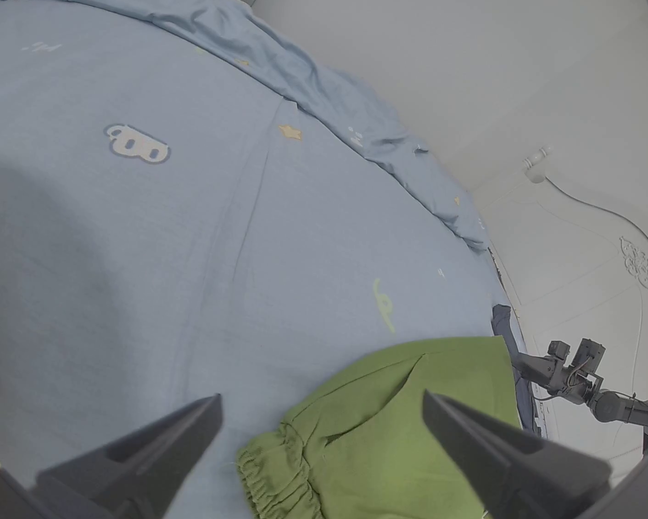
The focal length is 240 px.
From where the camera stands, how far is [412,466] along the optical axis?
0.391ft

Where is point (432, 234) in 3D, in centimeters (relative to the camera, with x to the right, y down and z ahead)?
(22.0, -5.3, 46.2)

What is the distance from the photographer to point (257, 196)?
0.183 metres

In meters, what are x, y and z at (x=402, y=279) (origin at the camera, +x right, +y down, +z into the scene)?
(0.090, 0.023, 0.267)

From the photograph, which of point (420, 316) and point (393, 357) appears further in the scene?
point (420, 316)

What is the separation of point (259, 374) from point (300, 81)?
44.1 centimetres

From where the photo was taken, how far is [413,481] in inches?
4.50

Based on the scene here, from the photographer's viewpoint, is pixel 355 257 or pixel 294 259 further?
pixel 355 257

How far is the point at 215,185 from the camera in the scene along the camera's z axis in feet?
0.528

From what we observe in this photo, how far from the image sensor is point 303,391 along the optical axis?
12.2 cm

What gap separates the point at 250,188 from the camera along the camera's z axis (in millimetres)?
182

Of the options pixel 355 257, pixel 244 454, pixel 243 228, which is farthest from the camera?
pixel 355 257

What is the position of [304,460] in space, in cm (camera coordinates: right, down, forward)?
(-0.9, 9.0, 8.5)

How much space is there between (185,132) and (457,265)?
522 millimetres

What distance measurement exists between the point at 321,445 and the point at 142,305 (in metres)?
0.110

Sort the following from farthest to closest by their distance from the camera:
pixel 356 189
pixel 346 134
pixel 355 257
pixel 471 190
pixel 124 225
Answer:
pixel 471 190
pixel 346 134
pixel 356 189
pixel 355 257
pixel 124 225

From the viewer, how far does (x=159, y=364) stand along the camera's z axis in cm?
8.5

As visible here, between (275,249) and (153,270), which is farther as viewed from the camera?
(275,249)

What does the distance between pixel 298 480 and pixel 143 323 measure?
98 millimetres

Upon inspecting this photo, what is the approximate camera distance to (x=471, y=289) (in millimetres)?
467

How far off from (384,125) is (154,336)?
0.557 meters

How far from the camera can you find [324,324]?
0.525 ft

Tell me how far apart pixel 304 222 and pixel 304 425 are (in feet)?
0.499
